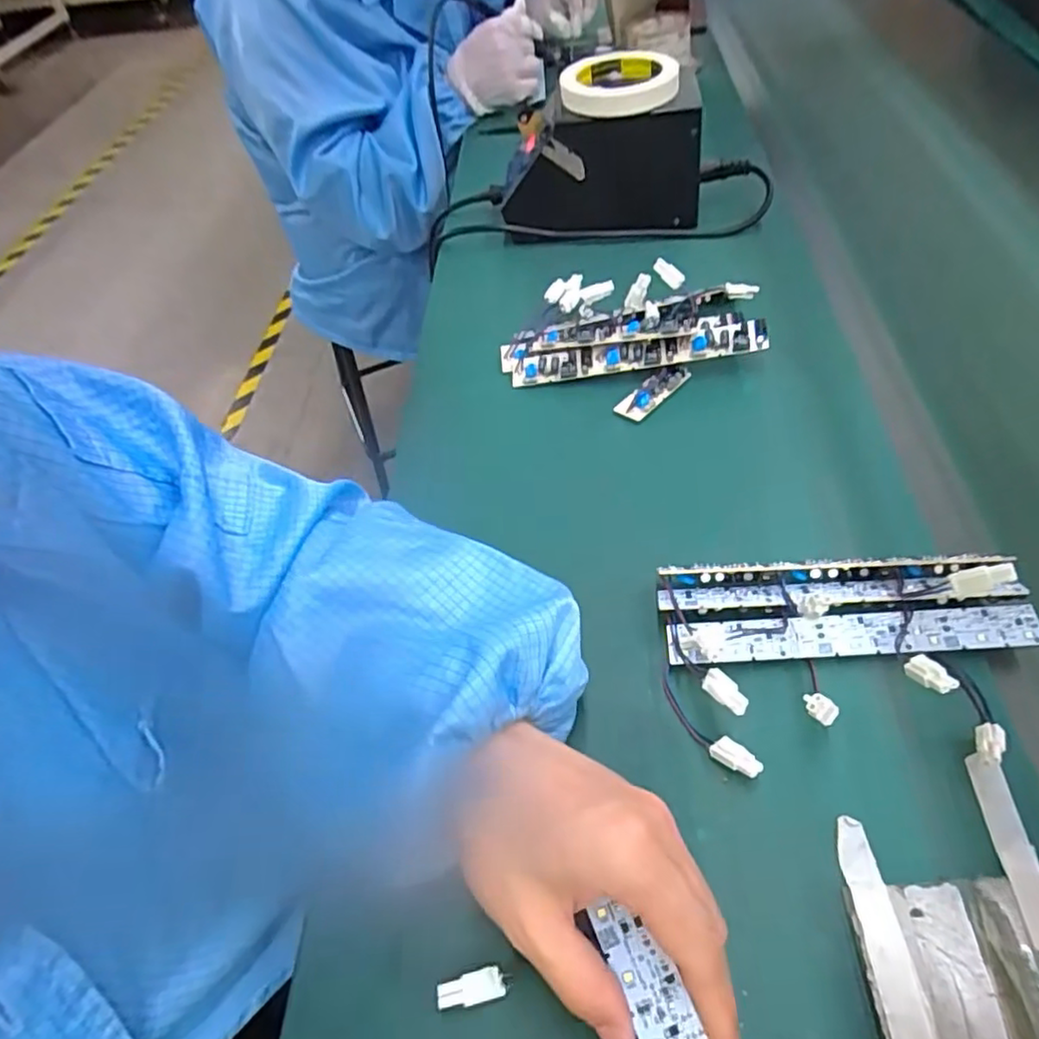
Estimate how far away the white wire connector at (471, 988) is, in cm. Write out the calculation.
Opposite edges: (436, 1000), (505, 979)
Actual span ≈ 3.0 cm
Span in pixels = √((505 − 436)² + (1000 − 979)²) = 72 px
Focal length ≈ 650 px
Distance from the camera = focal length × actual span / span in pixels = 650 × 3.0 / 72 = 27.1 cm
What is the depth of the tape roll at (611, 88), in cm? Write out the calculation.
Opposite edges: (558, 81), (680, 81)
Actual span ≈ 10.7 cm
Span in pixels = 680 − 558 = 122 px
Distance from the camera = focal length × actual span / span in pixels = 650 × 10.7 / 122 = 57.0 cm
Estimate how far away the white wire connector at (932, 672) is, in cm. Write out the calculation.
Opposite edges: (907, 660), (957, 691)
Actual span ≈ 2.6 cm
Span in pixels = √((957 − 907)² + (691 − 660)²) = 59 px
Distance from the camera = focal length × actual span / span in pixels = 650 × 2.6 / 59 = 28.6 cm
